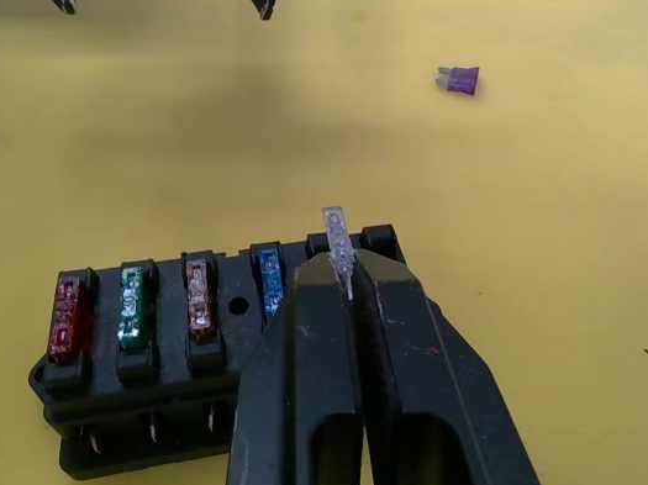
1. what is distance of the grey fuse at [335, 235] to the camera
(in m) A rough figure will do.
Roughly 0.11 metres.
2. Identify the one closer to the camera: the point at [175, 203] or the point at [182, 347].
the point at [182, 347]
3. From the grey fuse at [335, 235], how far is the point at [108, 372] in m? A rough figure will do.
It comes to 0.06 metres.
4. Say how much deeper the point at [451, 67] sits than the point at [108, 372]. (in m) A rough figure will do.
The point at [451, 67] is farther by 0.13 metres.
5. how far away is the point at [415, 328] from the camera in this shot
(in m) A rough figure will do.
0.07 metres from the camera.
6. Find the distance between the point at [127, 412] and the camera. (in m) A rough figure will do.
About 0.11 metres from the camera.
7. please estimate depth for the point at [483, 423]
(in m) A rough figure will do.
It's 0.06 metres away.
